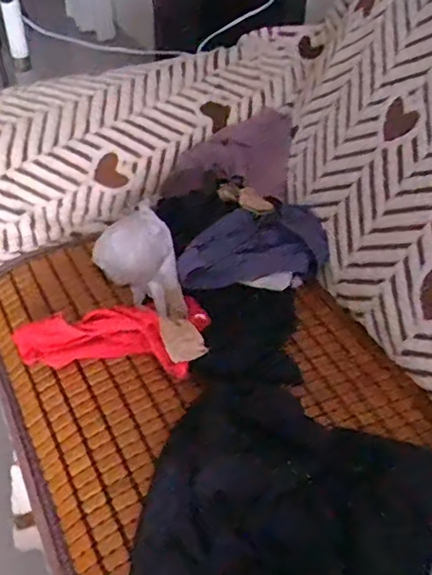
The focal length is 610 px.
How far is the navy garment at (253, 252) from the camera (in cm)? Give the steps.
Edges: (177, 258), (328, 242)
Actual span ≈ 25.2 cm
Span in the image = √((328 - 177)² + (258 - 242)²) = 152 px
Distance from the camera = focal length × actual span / span in the image = 610 × 25.2 / 152 = 101.1 cm
